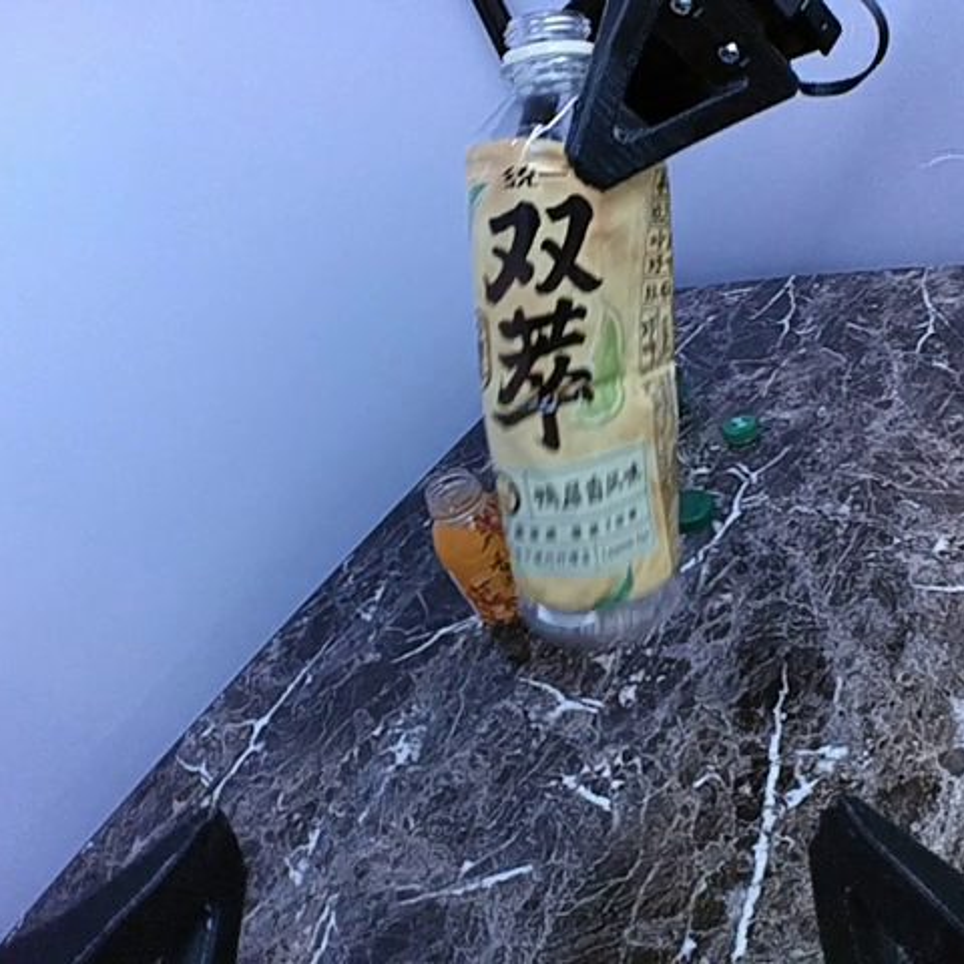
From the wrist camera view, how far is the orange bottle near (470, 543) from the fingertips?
380 mm from the fingertips.
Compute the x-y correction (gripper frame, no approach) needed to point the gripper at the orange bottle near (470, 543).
Go 34 mm left and 141 mm down.
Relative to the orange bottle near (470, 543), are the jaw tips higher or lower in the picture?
In the picture, the jaw tips appear lower than the orange bottle near (470, 543).
